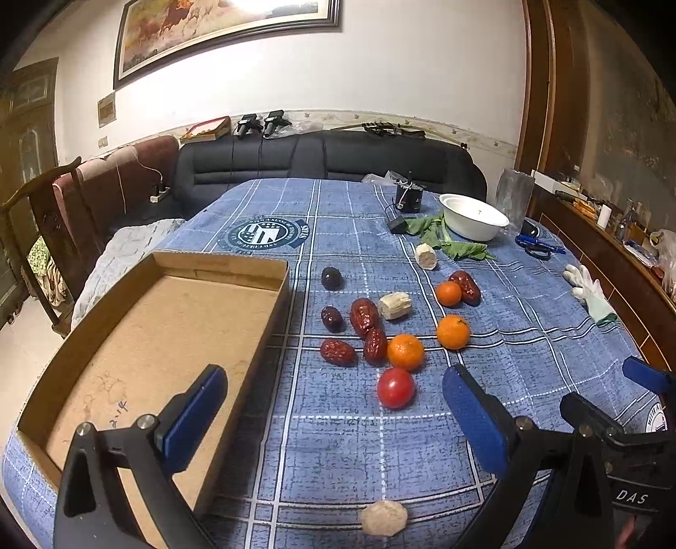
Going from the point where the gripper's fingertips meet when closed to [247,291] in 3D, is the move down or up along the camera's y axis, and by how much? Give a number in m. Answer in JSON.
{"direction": "up", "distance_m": 0.035}

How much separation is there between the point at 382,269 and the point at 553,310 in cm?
27.1

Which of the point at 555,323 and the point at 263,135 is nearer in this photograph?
the point at 555,323

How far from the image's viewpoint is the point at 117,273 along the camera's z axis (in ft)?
1.902

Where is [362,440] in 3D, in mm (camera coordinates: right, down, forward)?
(21, 108, 165)

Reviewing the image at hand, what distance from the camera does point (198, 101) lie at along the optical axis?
121.1 cm

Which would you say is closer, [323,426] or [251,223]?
[323,426]

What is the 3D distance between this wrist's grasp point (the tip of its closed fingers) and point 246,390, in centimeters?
8.3

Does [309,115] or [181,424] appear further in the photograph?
[309,115]

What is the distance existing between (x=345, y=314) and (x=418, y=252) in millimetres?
144

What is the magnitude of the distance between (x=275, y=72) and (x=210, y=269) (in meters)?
1.537

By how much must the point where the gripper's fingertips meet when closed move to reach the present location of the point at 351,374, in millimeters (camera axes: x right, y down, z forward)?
(15, 36, 81)

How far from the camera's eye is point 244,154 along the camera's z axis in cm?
121.5

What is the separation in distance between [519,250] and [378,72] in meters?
1.344

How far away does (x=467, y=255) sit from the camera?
0.380 metres

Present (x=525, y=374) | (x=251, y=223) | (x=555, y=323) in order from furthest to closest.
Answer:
1. (x=251, y=223)
2. (x=555, y=323)
3. (x=525, y=374)

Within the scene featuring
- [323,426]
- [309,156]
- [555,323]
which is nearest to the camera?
[323,426]

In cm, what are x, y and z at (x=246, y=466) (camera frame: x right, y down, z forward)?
(-6.0, 12.0, 14.1)

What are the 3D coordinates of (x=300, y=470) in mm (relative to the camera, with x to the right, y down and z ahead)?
(-23, 121, 144)

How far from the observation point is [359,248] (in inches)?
14.87

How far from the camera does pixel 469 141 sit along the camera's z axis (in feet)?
3.973

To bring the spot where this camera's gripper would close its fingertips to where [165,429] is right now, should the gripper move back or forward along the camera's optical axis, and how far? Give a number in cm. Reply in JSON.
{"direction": "back", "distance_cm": 7.2}

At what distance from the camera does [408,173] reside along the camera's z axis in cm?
119.6

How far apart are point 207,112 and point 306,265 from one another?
5.476 ft

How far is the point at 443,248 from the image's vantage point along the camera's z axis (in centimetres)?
38.1

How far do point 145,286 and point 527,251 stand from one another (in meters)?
0.663

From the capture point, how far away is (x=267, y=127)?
1196 millimetres
